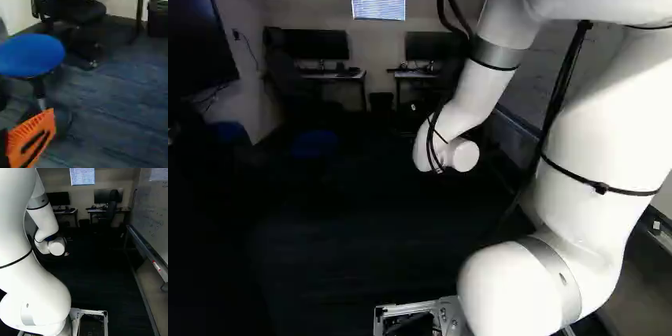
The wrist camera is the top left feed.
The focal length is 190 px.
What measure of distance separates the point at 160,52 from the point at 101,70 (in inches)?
28.76

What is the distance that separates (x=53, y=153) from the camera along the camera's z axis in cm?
118.9

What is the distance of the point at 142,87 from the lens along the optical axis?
1562 millimetres

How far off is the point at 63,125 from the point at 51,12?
2.847 ft

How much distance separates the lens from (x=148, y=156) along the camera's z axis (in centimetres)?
109.7

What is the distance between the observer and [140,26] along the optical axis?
2.406 meters

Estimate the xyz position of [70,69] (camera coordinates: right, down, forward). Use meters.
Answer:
(-0.111, -0.136, 1.828)

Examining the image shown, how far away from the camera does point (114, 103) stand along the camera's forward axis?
4.759 feet

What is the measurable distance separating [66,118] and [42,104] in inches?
7.10

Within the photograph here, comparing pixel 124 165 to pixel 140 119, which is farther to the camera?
pixel 140 119

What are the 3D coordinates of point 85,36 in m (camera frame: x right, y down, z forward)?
(0.022, -0.581, 2.356)

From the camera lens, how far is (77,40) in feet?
7.357

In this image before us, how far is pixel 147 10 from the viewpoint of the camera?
96.21 inches

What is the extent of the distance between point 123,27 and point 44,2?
123.1 cm

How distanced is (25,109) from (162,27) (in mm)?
1763

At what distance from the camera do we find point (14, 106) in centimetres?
150.3

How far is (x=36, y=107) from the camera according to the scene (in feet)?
4.818

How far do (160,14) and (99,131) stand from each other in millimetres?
1620

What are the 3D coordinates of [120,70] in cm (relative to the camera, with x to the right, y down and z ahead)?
(33.8, -12.8, 177.4)

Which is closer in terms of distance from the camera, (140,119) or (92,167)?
(92,167)
